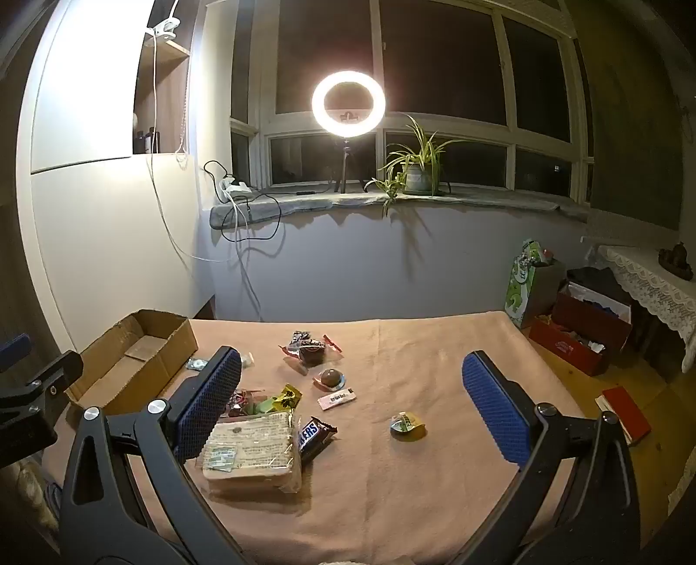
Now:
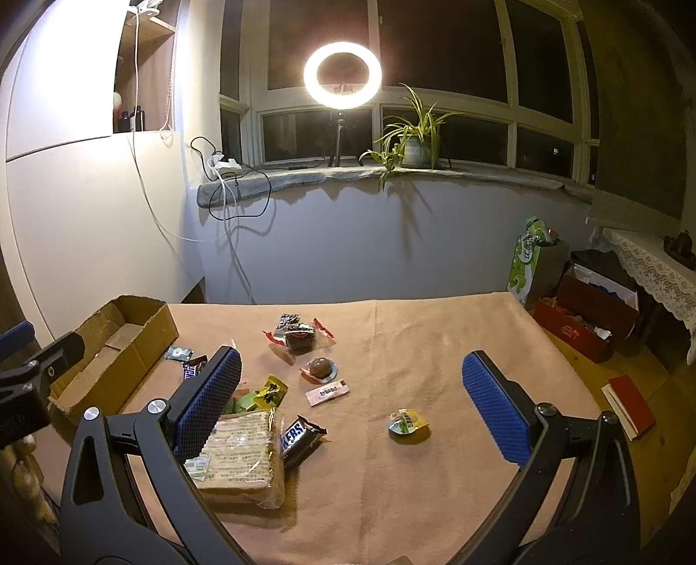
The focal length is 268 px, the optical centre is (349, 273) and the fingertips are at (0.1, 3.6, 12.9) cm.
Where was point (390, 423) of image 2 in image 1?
[392, 423]
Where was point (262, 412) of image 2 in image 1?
[282, 413]
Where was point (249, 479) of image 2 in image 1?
[273, 466]
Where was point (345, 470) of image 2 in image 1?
[353, 463]
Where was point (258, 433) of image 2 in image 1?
[280, 429]
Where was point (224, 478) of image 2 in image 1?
[250, 467]
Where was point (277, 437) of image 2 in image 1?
[295, 432]
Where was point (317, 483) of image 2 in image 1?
[328, 474]
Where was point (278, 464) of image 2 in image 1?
[296, 456]
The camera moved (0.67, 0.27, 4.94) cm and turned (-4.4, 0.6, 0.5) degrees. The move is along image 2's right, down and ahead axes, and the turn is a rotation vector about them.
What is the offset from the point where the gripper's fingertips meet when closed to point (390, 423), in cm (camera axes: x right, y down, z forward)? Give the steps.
Same point in image 1: (392, 423)
Lens distortion: too large to triangulate
Depth by eye ≈ 23.4 cm
Right of the camera ≈ 4.1 cm
Down from the camera ≈ 14.9 cm
Offset = (right, down, depth) - fingertips = (4.1, 14.9, 23.4) - (0.1, 3.6, 12.9) = (4.0, 11.3, 10.5) cm
Would closing now pinch that exact spot? no
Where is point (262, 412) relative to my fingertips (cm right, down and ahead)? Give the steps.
Same point in image 1: (282, 413)
Lens distortion: noticeable, but triangulation still works here
Without the rotation = (282, 413) rotated by (4.4, -0.6, -0.5) degrees = (283, 389)
Disparity in y = 389 - 412 = -23 px
Pixels from centre = 389 - 273 = 116 px
Depth = (focal length × move down - pixels from centre × move ahead) / disparity = (268 × 0.27 - 116 × 4.94) / (-23) = (72.36 - 573.04) / (-23) = -500.68 / (-23) = 21.8 cm
Right of the camera ≈ -8.2 cm
Down from the camera ≈ 13.1 cm
Offset = (right, down, depth) - fingertips = (-8.2, 13.1, 21.8) - (0.1, 3.6, 12.9) = (-8.3, 9.5, 8.9) cm
Would closing now pinch that exact spot? no
